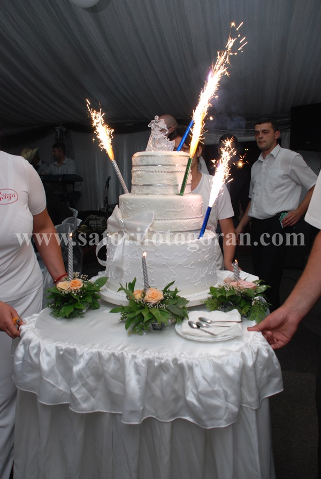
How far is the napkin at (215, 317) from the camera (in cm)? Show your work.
Opposite edges: (181, 325), (241, 324)
True size: about 22.4 cm
Apparent size = sqrt((241 - 181)^2 + (325 - 324)^2) = 60 px
Focal length: about 400 px
Distance from the camera = focal length * true size / apparent size = 400 * 22.4 / 60 = 149.3 cm
